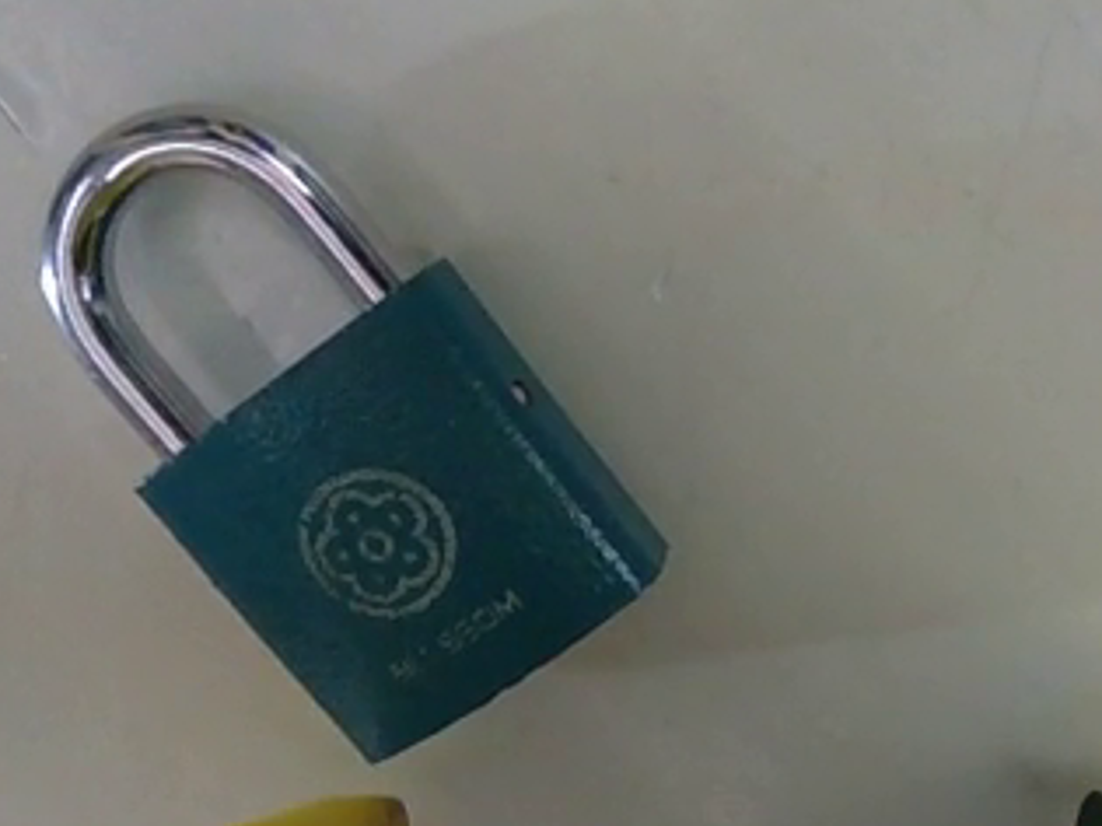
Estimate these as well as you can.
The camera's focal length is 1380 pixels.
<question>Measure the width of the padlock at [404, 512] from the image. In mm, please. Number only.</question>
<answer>23</answer>
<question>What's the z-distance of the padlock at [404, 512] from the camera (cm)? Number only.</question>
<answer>8.3</answer>
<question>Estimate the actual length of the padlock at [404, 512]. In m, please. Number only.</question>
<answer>0.043</answer>
